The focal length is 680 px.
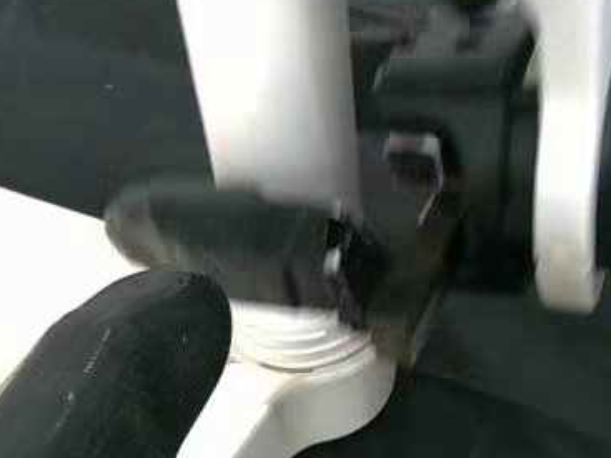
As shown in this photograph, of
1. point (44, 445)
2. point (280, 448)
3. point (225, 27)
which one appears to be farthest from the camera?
point (280, 448)

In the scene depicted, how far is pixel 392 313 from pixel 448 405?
0.375 feet

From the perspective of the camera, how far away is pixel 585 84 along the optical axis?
0.115m

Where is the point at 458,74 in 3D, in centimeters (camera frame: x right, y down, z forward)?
(3.1, -3.1, 13.6)

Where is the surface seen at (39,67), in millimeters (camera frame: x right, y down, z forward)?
(-166, -101, 443)

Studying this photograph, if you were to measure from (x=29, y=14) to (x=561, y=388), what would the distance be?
0.452m

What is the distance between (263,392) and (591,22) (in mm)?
140

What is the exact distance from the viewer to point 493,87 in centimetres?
13.0

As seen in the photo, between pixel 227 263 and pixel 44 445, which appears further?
pixel 227 263

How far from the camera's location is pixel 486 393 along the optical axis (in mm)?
234

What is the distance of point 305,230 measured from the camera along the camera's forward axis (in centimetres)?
12.7

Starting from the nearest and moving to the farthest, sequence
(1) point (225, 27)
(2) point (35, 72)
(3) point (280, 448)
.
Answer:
(1) point (225, 27)
(3) point (280, 448)
(2) point (35, 72)

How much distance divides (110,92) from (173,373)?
35.3 centimetres

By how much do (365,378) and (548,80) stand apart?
4.84 inches

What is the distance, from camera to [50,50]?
0.458 meters

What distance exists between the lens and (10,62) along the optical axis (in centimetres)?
45.5

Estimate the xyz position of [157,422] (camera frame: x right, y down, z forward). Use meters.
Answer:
(-0.016, 0.021, 0.076)

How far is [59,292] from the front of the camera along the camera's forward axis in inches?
10.31

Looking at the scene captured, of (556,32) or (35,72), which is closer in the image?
(556,32)

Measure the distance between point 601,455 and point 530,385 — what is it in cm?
3.4

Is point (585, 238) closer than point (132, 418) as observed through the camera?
No

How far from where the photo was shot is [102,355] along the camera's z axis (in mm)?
71

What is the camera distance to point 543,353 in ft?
0.793
